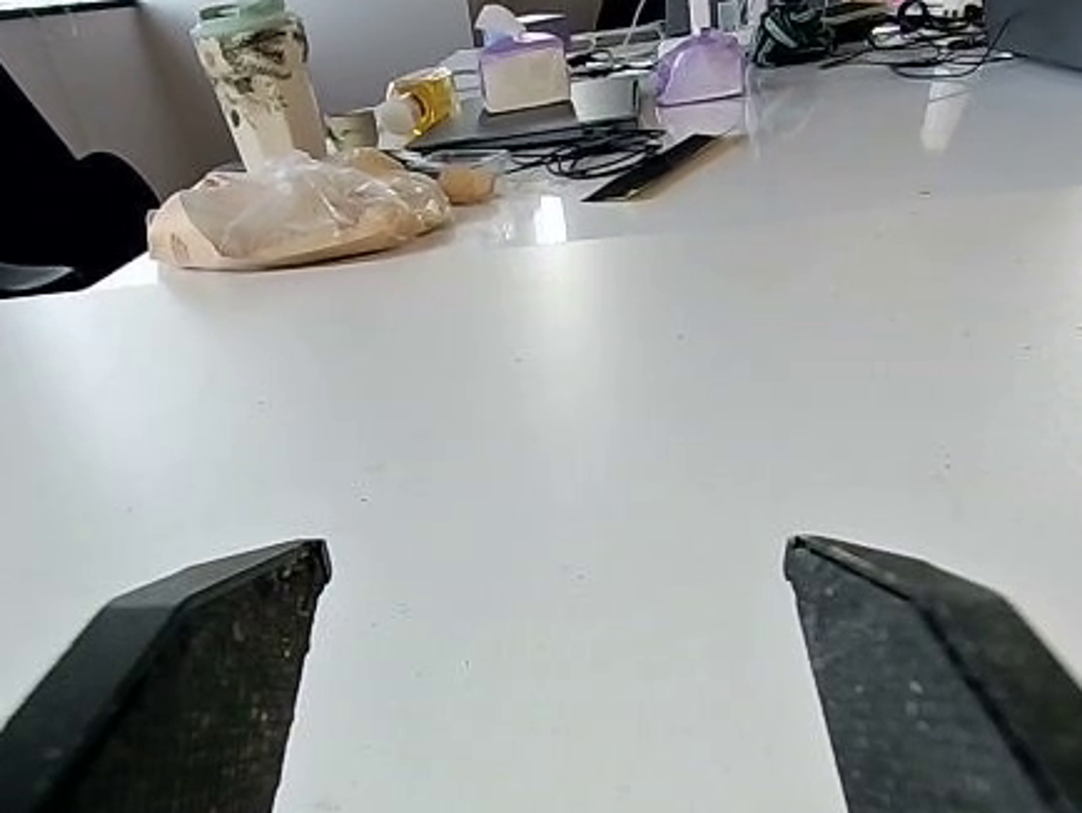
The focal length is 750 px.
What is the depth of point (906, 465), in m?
0.253
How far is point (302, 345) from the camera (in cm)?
41.1
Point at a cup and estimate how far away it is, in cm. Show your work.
Position in the image: (258, 73)
Edge pixels: (216, 93), (308, 70)
Apparent size = sqrt((308 - 216)**2 + (93 - 70)**2) = 95 px
Physical size ~ 7.4 cm
Distance from the camera = focal length * physical size / apparent size = 750 * 7.4 / 95 = 58.4 cm
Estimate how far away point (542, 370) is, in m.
0.351
